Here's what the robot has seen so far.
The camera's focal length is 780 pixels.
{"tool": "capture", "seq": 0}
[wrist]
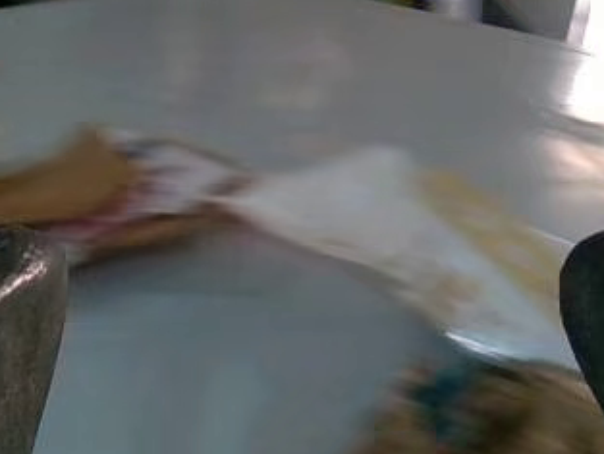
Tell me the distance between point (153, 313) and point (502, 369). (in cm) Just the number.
12.5
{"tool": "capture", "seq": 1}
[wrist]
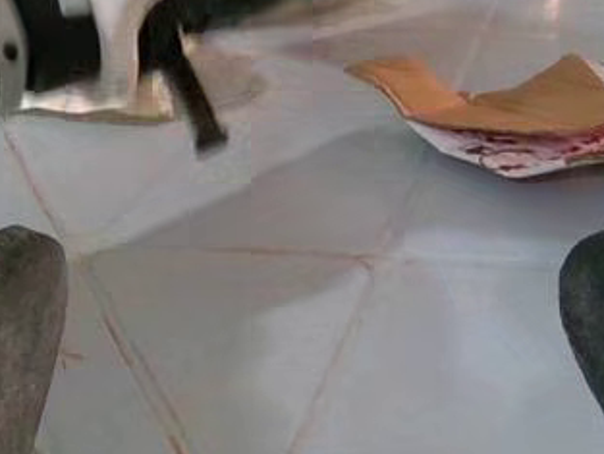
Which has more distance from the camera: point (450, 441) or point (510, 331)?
point (510, 331)
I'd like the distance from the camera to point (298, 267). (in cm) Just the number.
26.6
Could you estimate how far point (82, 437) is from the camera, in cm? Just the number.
20.7
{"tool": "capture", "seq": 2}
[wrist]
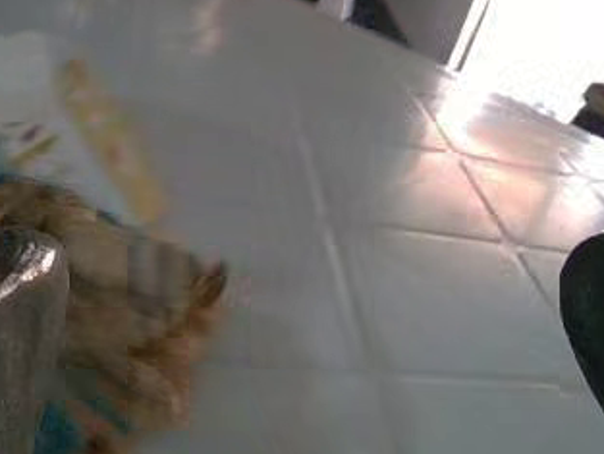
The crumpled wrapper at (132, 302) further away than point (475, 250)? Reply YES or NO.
NO
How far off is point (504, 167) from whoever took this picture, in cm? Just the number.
51.9
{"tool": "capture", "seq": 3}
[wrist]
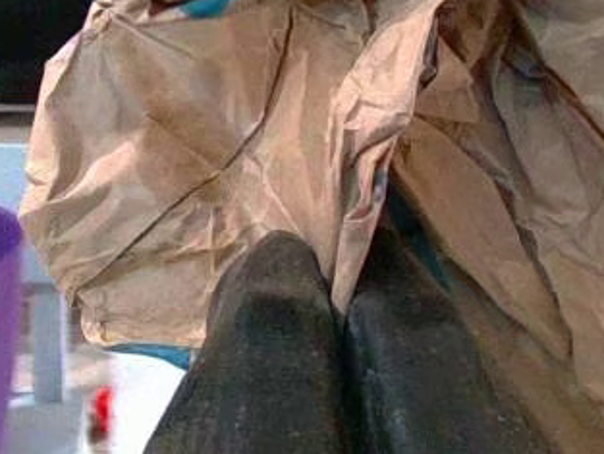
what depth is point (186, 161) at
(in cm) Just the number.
12.5
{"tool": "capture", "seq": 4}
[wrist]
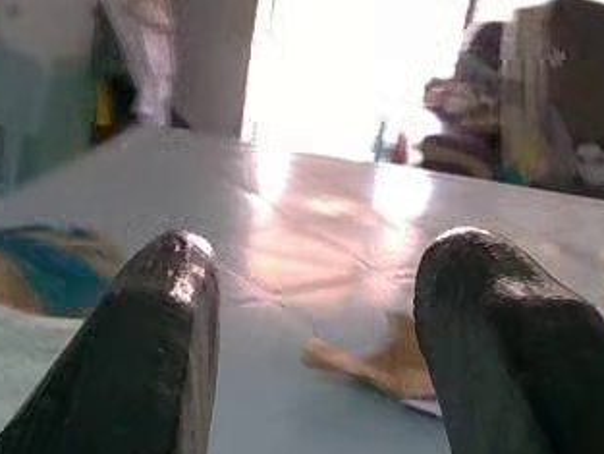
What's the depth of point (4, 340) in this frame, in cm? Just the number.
30.5
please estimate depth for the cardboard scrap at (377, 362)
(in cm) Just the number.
41.2
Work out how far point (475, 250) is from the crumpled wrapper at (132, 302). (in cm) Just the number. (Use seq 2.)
21.7
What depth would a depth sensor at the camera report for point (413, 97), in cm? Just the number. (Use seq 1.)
33.6
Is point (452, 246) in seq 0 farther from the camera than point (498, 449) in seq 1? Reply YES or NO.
YES
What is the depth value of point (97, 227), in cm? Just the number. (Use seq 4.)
57.4
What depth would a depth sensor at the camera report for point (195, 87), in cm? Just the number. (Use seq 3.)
12.1
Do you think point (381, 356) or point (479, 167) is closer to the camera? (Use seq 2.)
point (381, 356)
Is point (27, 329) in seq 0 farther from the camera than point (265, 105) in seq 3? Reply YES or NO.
NO
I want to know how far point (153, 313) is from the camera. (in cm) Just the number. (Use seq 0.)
27.3
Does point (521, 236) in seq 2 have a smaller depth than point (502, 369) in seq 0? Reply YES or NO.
NO
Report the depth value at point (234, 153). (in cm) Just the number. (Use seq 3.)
12.6
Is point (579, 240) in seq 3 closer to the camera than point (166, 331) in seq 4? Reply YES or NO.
NO
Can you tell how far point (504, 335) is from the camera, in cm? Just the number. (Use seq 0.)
24.4
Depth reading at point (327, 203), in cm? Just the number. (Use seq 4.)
72.7
